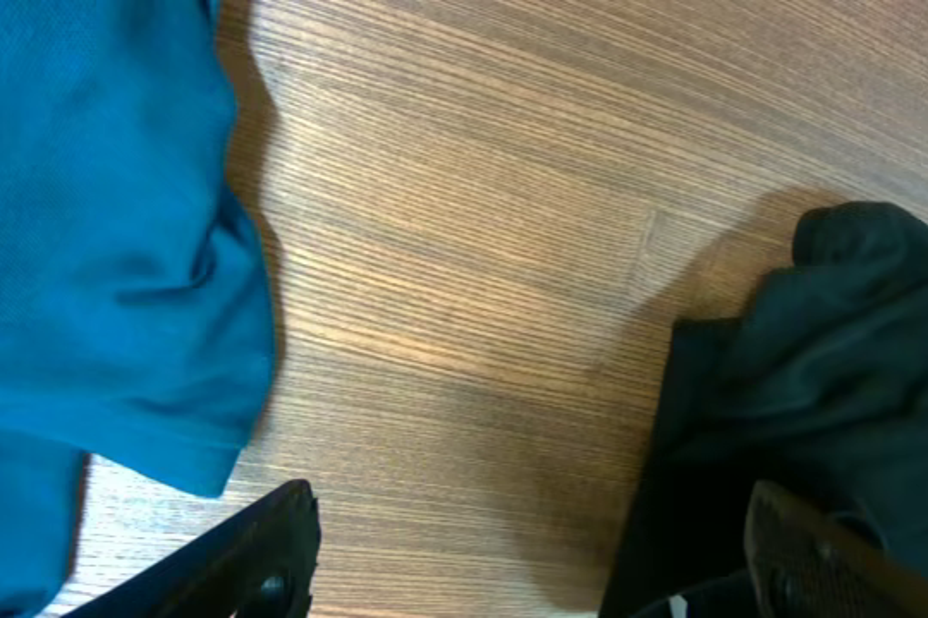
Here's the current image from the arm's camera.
Could you work out how far sideways the hand must move to line up with the navy fabric garment @ column 129, row 311?
13.4 centimetres to the left
Could you work out how far sideways the hand must move to line up with the black cloth @ column 836, row 395?
12.9 centimetres to the right
how far ahead along the gripper direction is the navy fabric garment @ column 129, row 311
9.2 centimetres
Quick check: fingertips to the black cloth @ column 836, row 395, along the approach axis, how far?
12.7 centimetres
